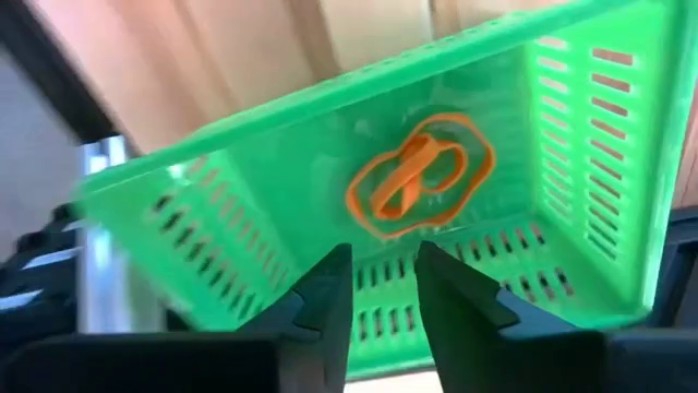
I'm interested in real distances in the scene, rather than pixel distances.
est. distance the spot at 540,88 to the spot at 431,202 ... 6 cm.
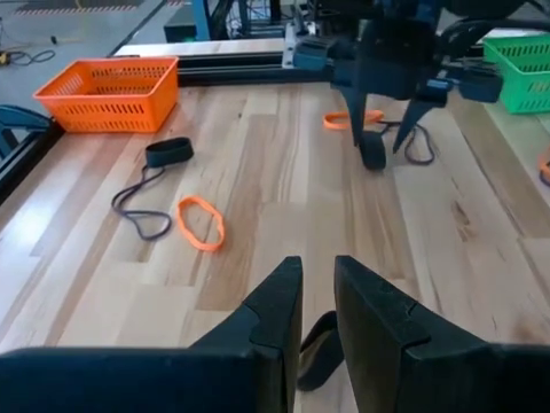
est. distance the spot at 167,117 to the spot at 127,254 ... 24 cm.
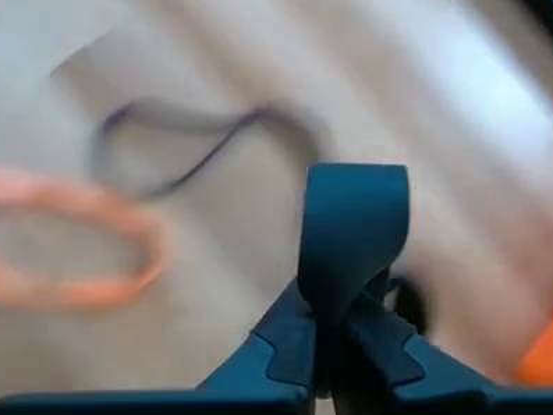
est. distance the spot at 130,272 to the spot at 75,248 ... 2 cm.
